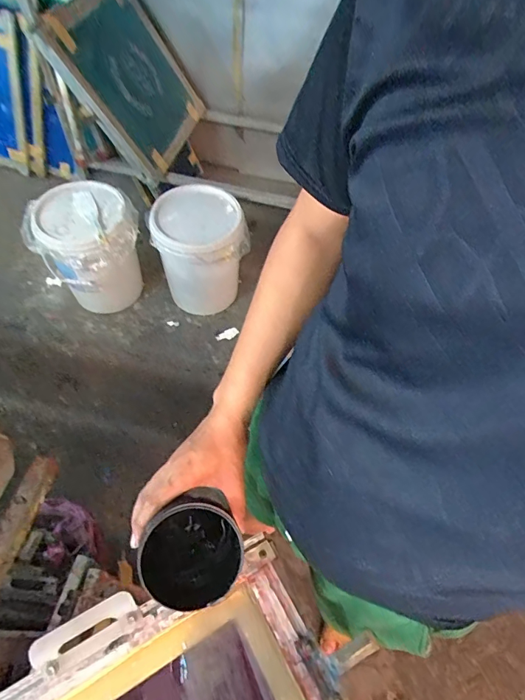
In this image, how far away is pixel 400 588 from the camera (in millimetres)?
327

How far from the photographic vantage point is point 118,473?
1.349 m

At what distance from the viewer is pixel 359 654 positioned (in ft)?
1.773

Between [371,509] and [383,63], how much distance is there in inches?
10.51

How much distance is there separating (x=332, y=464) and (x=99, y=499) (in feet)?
3.777

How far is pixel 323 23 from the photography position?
170.7 cm

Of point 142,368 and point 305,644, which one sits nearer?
point 305,644

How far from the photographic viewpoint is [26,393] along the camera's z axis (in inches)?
56.36

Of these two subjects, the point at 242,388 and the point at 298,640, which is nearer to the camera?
the point at 242,388

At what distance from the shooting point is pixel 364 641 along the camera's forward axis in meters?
0.548

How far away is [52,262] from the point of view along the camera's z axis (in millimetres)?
1367

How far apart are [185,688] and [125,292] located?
131.0cm

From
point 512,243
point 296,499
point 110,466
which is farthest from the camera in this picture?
point 110,466

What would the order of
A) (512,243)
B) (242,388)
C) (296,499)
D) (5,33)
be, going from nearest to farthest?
(512,243) < (296,499) < (242,388) < (5,33)

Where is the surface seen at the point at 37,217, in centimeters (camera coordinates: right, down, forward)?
(-66.5, -39.4, 131.3)

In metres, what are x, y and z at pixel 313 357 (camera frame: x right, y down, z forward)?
(0.041, 0.006, 0.359)

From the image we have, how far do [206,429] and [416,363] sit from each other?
1.004 feet

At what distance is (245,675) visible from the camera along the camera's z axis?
54.0cm

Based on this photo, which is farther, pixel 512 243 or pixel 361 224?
pixel 361 224

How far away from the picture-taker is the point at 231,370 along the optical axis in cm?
50.4

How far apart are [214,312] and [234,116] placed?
80.9 cm

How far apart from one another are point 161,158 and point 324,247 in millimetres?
1362

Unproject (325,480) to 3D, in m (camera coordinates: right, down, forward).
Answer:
(0.047, 0.097, 0.328)
